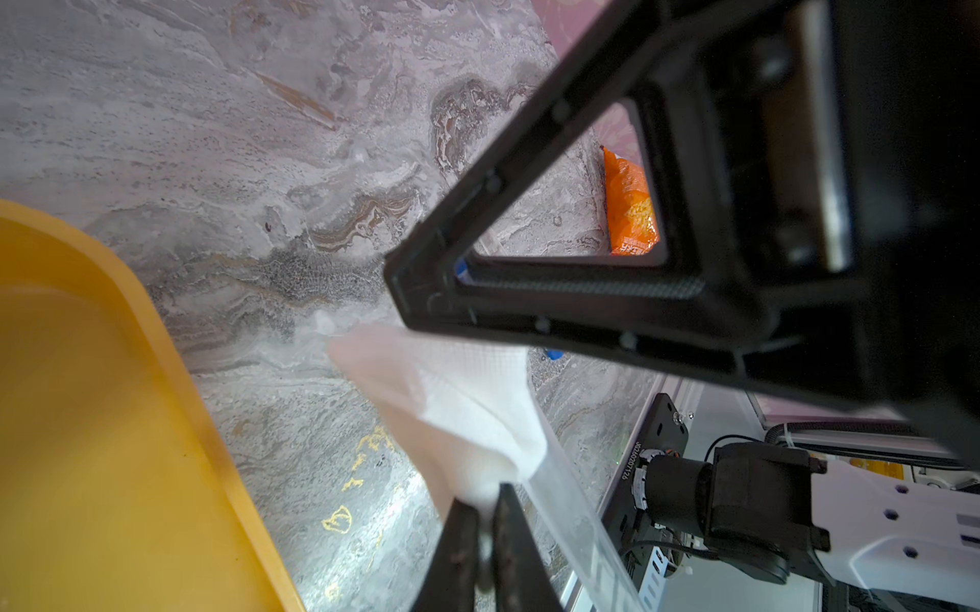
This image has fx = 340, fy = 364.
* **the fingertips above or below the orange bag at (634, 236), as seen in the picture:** below
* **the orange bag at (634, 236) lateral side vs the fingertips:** right
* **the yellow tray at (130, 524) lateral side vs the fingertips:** left
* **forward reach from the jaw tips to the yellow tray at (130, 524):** 0.031m
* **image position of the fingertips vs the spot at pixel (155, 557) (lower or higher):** higher
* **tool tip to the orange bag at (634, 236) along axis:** 0.302m
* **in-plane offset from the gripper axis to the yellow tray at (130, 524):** 0.157m left / 0.063m down
